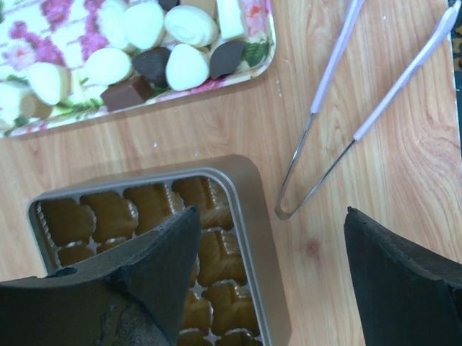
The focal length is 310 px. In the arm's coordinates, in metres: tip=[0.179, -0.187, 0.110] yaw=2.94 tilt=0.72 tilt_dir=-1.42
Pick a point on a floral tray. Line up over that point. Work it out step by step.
Floral tray: at (11, 40)
Spot straight below the gripper: (310, 170)
Error right in the picture ~ -0.274 m
Error up in the picture ~ 0.105 m
Picture right, in the arm's axes = (cos(yaw), sin(yaw)) = (cos(2.94), sin(2.94)) = (-0.980, 0.200)
Picture up, in the arm's axes = (-sin(yaw), cos(yaw)) = (-0.200, -0.980)
Move = error right * picture right + error up * picture up = -0.274 * (-0.980, 0.200) + 0.105 * (-0.200, -0.980) = (0.248, -0.158) m
New position = tip + move = (0.179, -0.187) + (0.248, -0.158) = (0.427, -0.345) m
Length of the move = sqrt(0.248**2 + (-0.158)**2) = 0.294 m
Already lined up (within 0.02 m)? 0.294 >= 0.02, so no
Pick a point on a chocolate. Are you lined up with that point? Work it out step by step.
Chocolate: at (125, 94)
Spot straight below the gripper: (310, 170)
Error right in the picture ~ -0.140 m
Error up in the picture ~ 0.057 m
Picture right, in the arm's axes = (cos(yaw), sin(yaw)) = (cos(2.94), sin(2.94)) = (-0.980, 0.200)
Picture up, in the arm's axes = (-sin(yaw), cos(yaw)) = (-0.200, -0.980)
Move = error right * picture right + error up * picture up = -0.140 * (-0.980, 0.200) + 0.057 * (-0.200, -0.980) = (0.126, -0.084) m
New position = tip + move = (0.179, -0.187) + (0.126, -0.084) = (0.305, -0.271) m
Length of the move = sqrt(0.126**2 + (-0.084)**2) = 0.151 m
Lined up (within 0.02 m)? 0.151 >= 0.02, so no
